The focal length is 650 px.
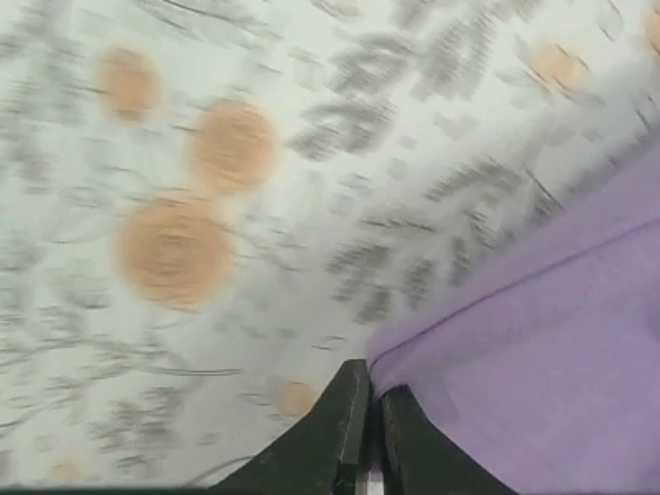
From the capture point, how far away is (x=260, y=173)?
0.710ft

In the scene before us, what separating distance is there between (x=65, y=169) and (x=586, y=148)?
0.17 metres

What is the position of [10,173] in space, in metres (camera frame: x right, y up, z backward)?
(-0.107, 0.025, -0.227)

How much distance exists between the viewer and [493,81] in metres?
0.20

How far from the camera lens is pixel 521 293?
0.594 ft

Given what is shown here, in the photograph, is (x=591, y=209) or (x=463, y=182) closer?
(x=591, y=209)

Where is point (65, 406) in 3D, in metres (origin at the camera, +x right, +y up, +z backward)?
(-0.095, -0.058, -0.237)

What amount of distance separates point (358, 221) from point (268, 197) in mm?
30

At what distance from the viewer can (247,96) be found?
21.4 centimetres

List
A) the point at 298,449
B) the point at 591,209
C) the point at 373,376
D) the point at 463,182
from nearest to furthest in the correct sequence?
the point at 298,449, the point at 373,376, the point at 591,209, the point at 463,182

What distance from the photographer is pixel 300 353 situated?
22.3cm

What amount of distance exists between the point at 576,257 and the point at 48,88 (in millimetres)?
175

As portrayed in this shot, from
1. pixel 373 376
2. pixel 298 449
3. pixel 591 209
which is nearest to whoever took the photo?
pixel 298 449

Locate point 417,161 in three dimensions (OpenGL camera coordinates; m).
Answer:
(0.028, 0.027, -0.210)

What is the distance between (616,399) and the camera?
0.650 feet

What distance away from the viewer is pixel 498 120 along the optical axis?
0.20 meters

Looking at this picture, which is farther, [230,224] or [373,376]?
[230,224]

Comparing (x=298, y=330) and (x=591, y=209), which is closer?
(x=591, y=209)

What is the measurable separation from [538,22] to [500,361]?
10.5 centimetres

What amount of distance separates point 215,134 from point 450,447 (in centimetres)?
15.1

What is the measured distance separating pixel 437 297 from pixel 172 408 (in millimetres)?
102

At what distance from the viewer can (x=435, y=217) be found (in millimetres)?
211

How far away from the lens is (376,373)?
0.446ft
